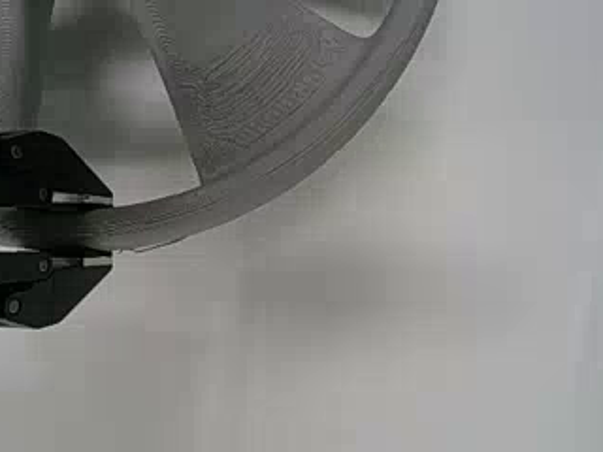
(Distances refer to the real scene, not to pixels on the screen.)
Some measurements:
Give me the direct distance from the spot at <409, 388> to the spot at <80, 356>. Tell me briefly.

Best guess: 22.3 cm.

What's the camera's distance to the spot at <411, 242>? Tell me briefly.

Looks like 29.0 cm.

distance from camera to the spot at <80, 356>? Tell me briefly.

Around 22.4 cm.

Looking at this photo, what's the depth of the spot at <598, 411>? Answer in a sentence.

The camera is 36.9 cm from the spot at <598, 411>.

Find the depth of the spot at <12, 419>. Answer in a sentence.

The spot at <12, 419> sits about 21.4 cm away.

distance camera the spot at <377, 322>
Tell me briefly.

28.6 cm, roughly.

